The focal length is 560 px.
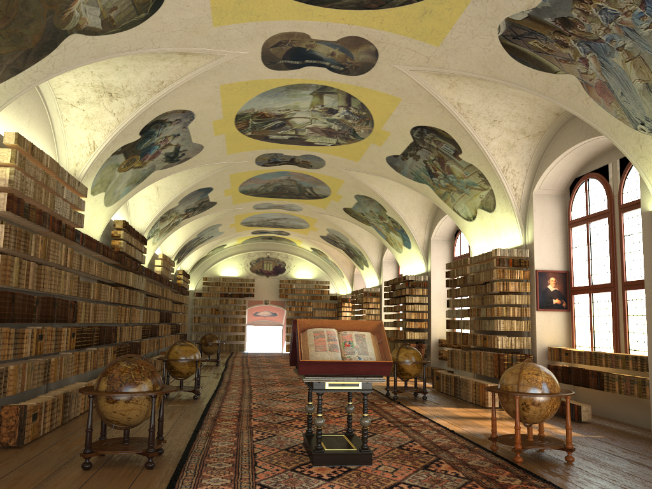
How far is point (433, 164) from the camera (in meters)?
16.0

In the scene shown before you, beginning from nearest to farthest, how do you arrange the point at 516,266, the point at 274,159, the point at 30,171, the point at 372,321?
the point at 372,321 < the point at 30,171 < the point at 516,266 < the point at 274,159

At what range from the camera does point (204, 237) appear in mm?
30583

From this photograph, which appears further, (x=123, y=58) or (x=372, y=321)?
(x=123, y=58)

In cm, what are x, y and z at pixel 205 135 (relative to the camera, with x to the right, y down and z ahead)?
(-332, -332, 1564)

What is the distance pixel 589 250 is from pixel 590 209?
3.21 ft

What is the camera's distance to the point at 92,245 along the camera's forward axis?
13.3 metres

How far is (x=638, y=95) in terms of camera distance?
8978 mm

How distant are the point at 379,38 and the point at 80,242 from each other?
7599mm

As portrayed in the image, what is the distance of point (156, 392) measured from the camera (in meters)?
7.36

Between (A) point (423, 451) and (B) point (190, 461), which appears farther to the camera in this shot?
(A) point (423, 451)

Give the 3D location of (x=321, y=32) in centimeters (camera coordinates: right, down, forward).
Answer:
(-8, -431, 1088)

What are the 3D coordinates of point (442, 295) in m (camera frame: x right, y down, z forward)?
(4.47, 1.50, 21.60)

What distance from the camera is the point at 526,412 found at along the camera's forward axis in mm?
8176

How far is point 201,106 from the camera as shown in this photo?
13.5 metres

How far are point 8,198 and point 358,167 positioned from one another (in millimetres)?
12077

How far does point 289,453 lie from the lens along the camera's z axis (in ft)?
26.9

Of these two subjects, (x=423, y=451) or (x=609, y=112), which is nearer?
(x=423, y=451)

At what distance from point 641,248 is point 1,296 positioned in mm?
11632

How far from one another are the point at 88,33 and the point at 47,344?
557 centimetres

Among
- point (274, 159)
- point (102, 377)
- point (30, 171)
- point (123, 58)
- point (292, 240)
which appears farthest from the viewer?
point (292, 240)

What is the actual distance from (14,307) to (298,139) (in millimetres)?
10246

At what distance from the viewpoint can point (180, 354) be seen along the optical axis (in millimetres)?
13946
